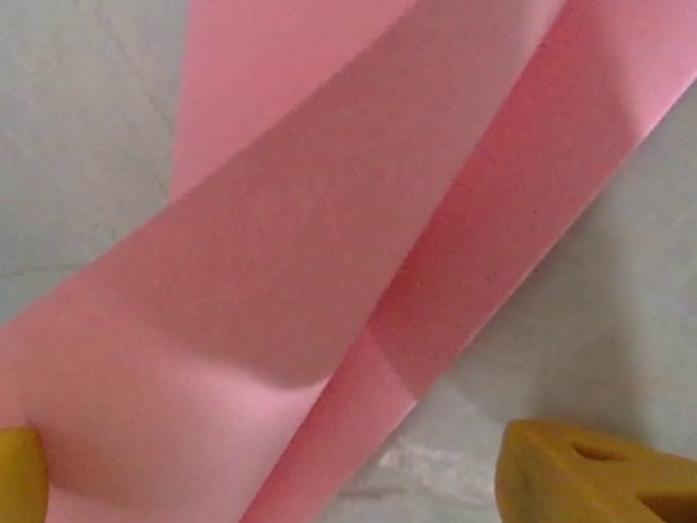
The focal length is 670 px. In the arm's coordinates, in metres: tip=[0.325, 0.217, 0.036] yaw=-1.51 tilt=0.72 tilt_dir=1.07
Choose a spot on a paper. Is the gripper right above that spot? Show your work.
Paper: at (352, 88)
Where the gripper would land: (279, 455)
Offset right in the image ≈ 0.010 m
Offset up in the image ≈ 0.050 m
Image right, in the arm's axes = (cos(yaw), sin(yaw)) = (cos(-1.51), sin(-1.51)) = (0.061, -0.998)
Image up, in the arm's axes = (-sin(yaw), cos(yaw)) = (0.998, 0.061)
Move = offset right × image right + offset up × image up = 0.010 × (0.061, -0.998) + 0.050 × (0.998, 0.061) = (0.051, -0.007) m
New position = tip + move = (0.325, 0.217) + (0.051, -0.007) = (0.376, 0.210) m
Distance to move = √(0.051² + (-0.007)²) = 0.051 m
Lined up (within 0.02 m)? 0.051 ≥ 0.02, so no
